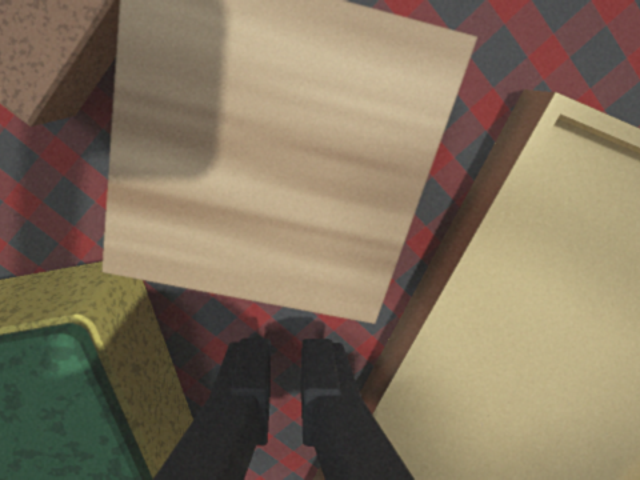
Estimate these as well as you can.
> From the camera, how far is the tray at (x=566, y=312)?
5.2 inches
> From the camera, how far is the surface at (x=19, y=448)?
3.6 inches
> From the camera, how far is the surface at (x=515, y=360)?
5.4 inches
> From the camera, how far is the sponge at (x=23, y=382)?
3.3 inches
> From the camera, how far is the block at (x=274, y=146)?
2.8 inches
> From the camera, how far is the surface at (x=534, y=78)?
4.2 inches
